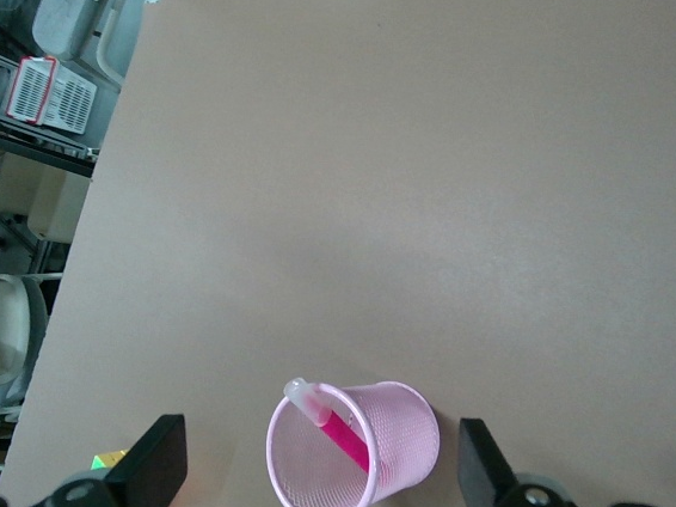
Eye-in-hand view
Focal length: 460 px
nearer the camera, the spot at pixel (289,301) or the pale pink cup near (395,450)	pale pink cup near (395,450)
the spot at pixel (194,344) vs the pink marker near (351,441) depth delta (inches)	8.1
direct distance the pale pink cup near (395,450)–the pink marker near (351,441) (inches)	1.7
